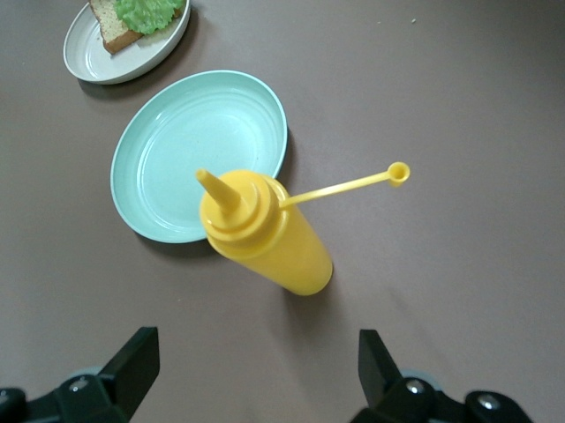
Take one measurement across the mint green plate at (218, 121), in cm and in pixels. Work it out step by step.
True size ≈ 19.7 cm
Edge pixels: (122, 217), (269, 88)
Size in pixels = sqrt((269 - 122)^2 + (217 - 88)^2) = 196 px
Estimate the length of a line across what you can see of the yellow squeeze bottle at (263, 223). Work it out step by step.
True size ≈ 4.4 cm
Edge pixels: (242, 264), (283, 187)
Size in pixels = sqrt((283 - 242)^2 + (264 - 187)^2) = 87 px
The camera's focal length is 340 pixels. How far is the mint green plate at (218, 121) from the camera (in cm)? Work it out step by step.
Distance = focal length * true size / size in pixels = 340 * 19.7 / 196 = 34.2 cm
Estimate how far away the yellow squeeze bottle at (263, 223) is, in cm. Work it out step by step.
Distance = focal length * true size / size in pixels = 340 * 4.4 / 87 = 17.2 cm
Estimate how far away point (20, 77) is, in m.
0.532
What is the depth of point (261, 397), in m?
0.268
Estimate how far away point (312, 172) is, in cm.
32.8
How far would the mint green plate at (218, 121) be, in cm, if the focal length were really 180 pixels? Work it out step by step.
Distance = focal length * true size / size in pixels = 180 * 19.7 / 196 = 18.1 cm
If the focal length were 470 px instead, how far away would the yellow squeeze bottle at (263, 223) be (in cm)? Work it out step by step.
Distance = focal length * true size / size in pixels = 470 * 4.4 / 87 = 23.8 cm
